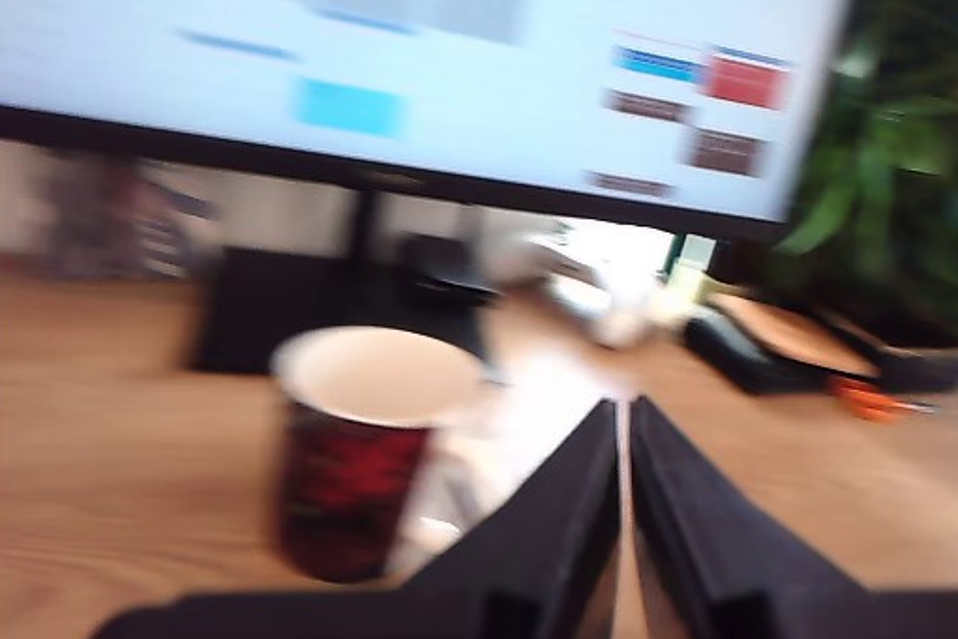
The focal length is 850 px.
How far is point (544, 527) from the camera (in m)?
0.090
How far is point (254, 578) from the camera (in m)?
0.345
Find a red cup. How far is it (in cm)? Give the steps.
Location: (370, 392)
Edges: (377, 328), (377, 576)
Span in pixels = 576 - 328 = 248 px
Real span ≈ 10.7 cm
Distance = focal length · real span / span in pixels = 850 · 10.7 / 248 = 36.7 cm
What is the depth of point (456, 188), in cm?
56.0
